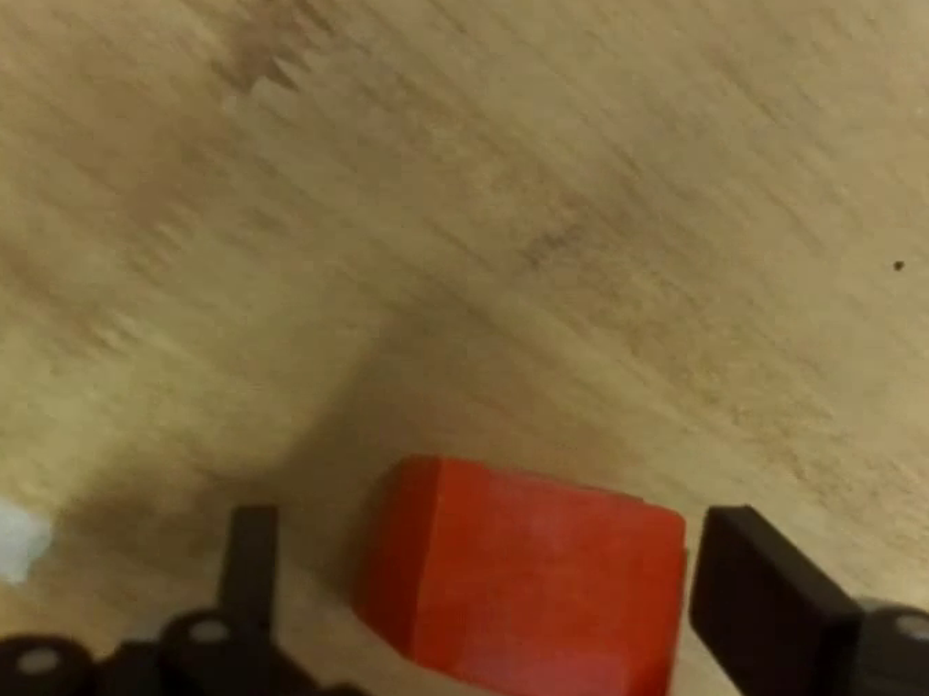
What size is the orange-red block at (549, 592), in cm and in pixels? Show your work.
Physical size ≈ 4.9 cm
Endpoints: (371, 553), (679, 621)
Apparent size = sqrt((679 - 371)^2 + (621 - 553)^2) = 315 px
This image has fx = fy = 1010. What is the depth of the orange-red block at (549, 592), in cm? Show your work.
Distance from the camera = focal length * physical size / apparent size = 1010 * 4.9 / 315 = 15.7 cm
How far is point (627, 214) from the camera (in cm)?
16.1
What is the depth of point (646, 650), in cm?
14.9
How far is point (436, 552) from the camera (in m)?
0.149
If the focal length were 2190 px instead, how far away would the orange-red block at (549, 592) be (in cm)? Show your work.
Distance from the camera = focal length * physical size / apparent size = 2190 * 4.9 / 315 = 34.1 cm
